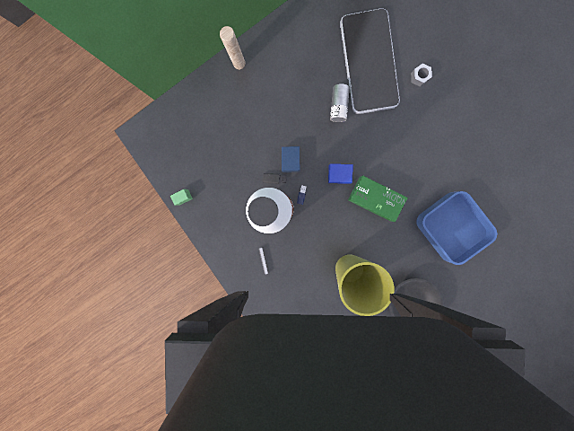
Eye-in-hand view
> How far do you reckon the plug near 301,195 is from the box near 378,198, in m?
approximately 0.119 m
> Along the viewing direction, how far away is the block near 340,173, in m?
approximately 0.409 m
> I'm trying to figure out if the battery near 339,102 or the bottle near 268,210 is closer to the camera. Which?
the bottle
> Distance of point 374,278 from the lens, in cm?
approximately 38.0 cm
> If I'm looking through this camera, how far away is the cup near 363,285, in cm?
approximately 40.0 cm
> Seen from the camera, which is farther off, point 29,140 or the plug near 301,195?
point 29,140
